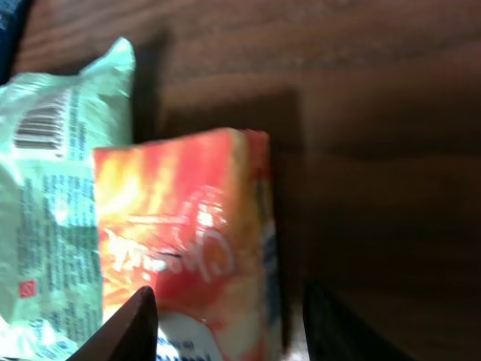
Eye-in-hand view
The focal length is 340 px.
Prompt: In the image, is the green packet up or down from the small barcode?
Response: Down

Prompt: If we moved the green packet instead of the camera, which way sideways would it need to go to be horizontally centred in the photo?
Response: Right

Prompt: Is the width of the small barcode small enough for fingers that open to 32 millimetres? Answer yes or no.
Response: Yes

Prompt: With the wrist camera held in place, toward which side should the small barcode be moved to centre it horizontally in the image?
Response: Right

